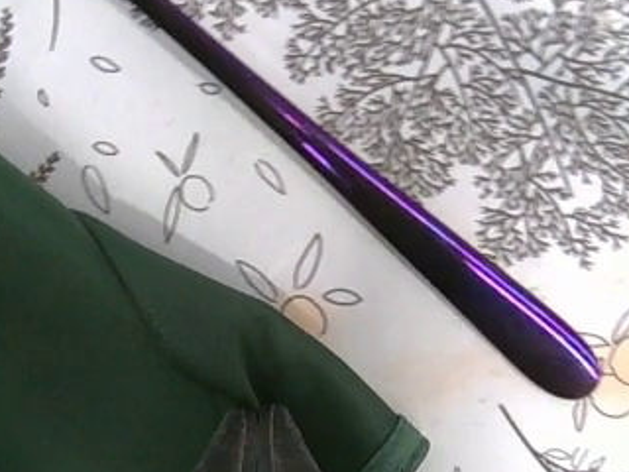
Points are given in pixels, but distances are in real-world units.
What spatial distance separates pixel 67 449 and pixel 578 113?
0.373 ft

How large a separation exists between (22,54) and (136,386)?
0.224 ft

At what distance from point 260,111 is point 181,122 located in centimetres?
1.6

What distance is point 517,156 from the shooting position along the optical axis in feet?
0.45

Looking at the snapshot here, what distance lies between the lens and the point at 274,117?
14.3cm

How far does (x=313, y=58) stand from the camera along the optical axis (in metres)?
0.14

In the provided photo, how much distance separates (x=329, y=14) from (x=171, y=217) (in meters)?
0.05

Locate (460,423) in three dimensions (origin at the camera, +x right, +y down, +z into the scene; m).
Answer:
(0.028, 0.036, 0.145)

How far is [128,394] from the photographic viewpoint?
0.15m

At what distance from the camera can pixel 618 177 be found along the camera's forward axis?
0.439ft

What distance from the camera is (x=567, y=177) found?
0.444ft

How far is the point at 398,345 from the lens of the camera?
145 mm

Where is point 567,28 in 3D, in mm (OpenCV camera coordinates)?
(41, -33, 132)

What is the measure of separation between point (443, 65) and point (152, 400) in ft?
0.27

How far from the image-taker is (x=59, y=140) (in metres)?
0.15

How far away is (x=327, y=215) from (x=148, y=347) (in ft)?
0.14

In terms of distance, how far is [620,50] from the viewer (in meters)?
0.13

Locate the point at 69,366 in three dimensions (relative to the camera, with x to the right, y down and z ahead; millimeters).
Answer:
(-49, 26, 149)
